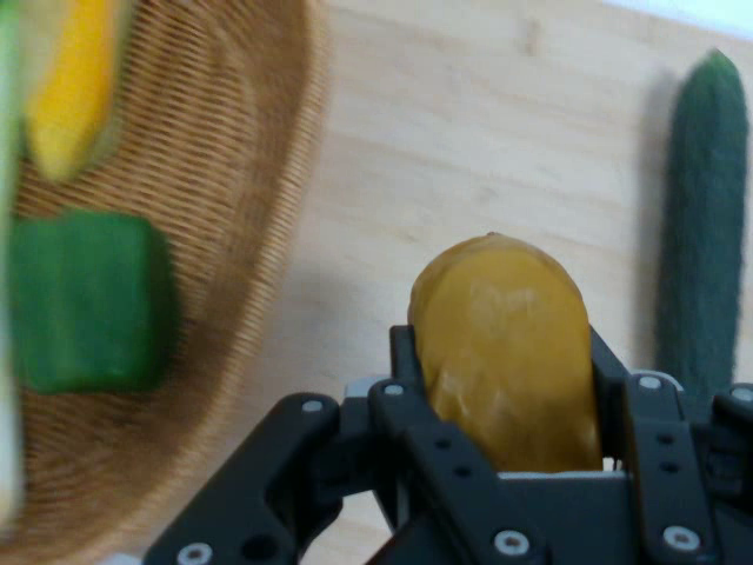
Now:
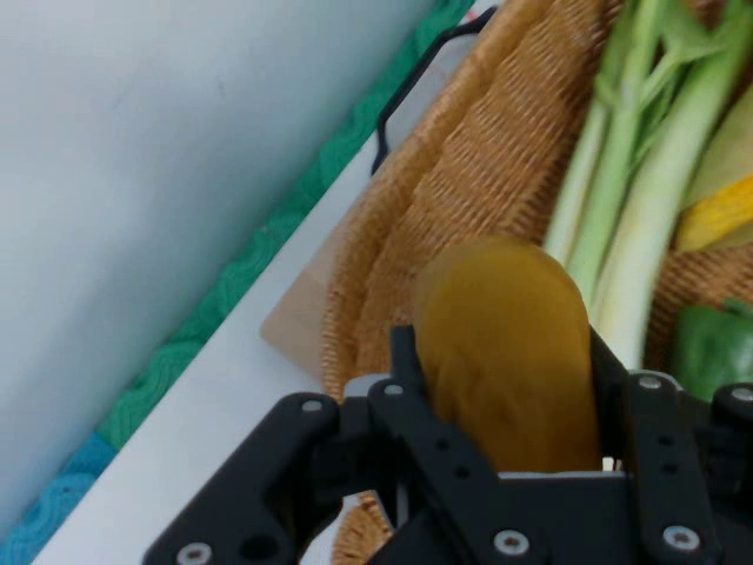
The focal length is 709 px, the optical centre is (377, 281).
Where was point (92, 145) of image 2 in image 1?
out of view
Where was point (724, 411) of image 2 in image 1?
on the gripper
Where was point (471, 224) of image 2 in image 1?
out of view
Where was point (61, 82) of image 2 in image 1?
out of view
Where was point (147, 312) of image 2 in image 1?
out of view
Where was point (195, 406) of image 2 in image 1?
out of view
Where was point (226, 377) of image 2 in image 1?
out of view
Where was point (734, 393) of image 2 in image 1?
on the gripper
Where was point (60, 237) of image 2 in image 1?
out of view
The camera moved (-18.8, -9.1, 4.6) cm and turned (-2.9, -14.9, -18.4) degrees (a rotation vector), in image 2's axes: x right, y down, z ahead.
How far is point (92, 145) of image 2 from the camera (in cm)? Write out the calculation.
Same point in image 1: out of view, so can't triangulate
Depth by eye ~ 46.4 cm
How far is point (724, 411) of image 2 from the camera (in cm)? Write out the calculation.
Same point in image 1: it moves with the camera, so can't triangulate
Depth by eye ~ 13.9 cm
